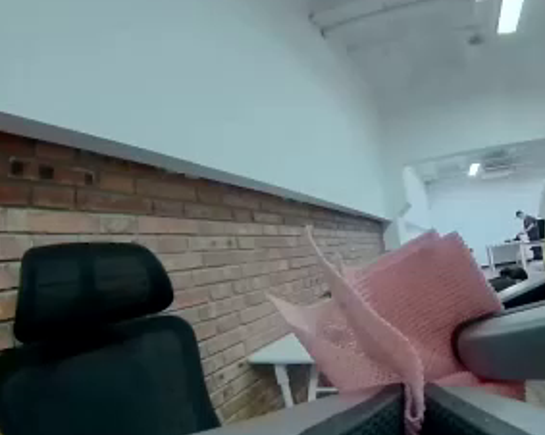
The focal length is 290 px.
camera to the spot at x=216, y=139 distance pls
1110 millimeters.
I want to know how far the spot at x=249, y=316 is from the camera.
1272 millimeters.
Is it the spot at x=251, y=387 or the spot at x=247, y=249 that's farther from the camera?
The spot at x=247, y=249.
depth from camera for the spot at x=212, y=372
1032 millimeters.
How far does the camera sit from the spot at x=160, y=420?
692 millimeters.
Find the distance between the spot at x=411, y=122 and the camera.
3405 millimeters.
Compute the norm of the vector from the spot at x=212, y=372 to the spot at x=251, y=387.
216 millimeters.
